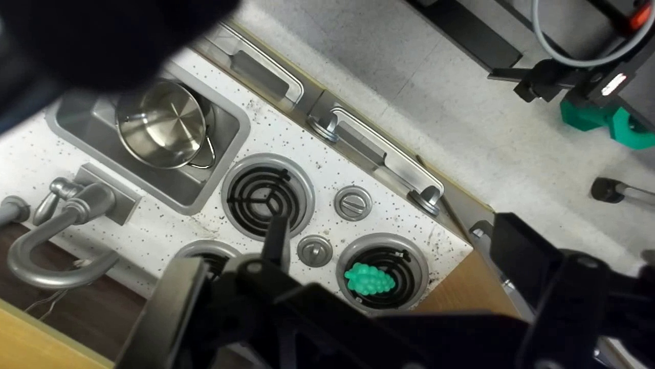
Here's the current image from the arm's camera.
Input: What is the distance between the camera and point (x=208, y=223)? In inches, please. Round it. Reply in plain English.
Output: Around 22 inches.
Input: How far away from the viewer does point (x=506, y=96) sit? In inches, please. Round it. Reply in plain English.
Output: Point (x=506, y=96) sits about 40 inches away.
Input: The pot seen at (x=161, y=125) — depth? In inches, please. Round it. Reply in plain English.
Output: It's roughly 22 inches from the lens.
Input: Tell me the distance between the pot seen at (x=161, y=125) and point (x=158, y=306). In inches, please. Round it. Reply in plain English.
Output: Roughly 20 inches.
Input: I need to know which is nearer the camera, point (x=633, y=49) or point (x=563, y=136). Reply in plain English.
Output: Point (x=633, y=49), I think.
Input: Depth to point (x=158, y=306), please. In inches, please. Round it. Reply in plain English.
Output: Approximately 4 inches.
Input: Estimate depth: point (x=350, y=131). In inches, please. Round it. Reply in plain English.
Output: It's about 24 inches away.
